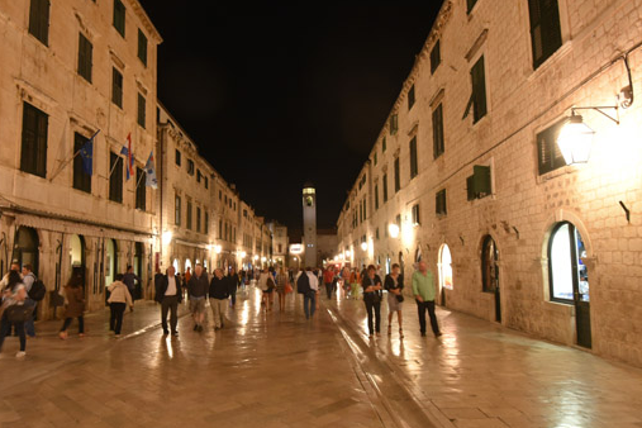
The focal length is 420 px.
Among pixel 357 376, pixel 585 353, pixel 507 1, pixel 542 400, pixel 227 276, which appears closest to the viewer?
pixel 542 400

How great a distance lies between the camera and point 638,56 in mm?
6918

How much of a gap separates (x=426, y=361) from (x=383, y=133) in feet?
75.3

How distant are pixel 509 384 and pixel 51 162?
13982 mm

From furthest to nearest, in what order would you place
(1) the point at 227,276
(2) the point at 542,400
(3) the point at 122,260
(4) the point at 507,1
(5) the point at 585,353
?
(3) the point at 122,260 > (1) the point at 227,276 > (4) the point at 507,1 > (5) the point at 585,353 > (2) the point at 542,400

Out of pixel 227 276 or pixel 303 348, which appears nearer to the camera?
pixel 303 348

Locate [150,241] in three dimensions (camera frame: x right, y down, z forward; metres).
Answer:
(-8.59, 1.39, 20.72)

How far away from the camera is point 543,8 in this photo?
978cm

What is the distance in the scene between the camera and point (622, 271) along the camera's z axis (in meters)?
7.28

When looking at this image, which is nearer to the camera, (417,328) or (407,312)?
(417,328)

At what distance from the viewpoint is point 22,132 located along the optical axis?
1190 cm

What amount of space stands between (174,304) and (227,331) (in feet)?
5.54

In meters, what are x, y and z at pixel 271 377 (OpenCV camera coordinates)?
(-0.78, 2.55, 6.46)

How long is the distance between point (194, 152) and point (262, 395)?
25.8m

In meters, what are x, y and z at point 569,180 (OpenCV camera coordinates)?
(4.84, -0.64, 8.69)

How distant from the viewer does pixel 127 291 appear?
10499 mm

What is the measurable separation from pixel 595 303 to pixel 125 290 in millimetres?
10214

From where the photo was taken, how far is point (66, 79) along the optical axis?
1425 cm

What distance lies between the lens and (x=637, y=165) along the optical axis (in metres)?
6.88

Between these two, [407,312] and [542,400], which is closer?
[542,400]

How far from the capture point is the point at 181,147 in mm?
26410

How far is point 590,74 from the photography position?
318 inches

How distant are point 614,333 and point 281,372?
5.68 meters
